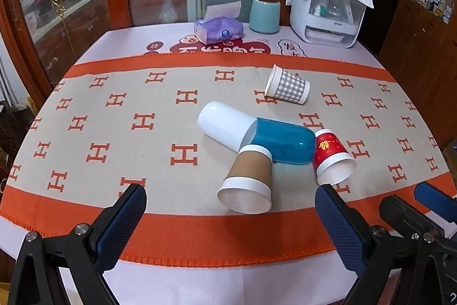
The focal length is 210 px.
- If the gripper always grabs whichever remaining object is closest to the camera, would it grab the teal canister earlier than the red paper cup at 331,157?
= no
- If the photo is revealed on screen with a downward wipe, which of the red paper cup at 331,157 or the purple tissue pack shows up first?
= the purple tissue pack
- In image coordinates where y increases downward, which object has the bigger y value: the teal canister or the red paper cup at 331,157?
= the red paper cup
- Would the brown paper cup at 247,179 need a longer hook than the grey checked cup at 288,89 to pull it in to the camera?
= no
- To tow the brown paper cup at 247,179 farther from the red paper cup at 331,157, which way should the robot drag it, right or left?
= left
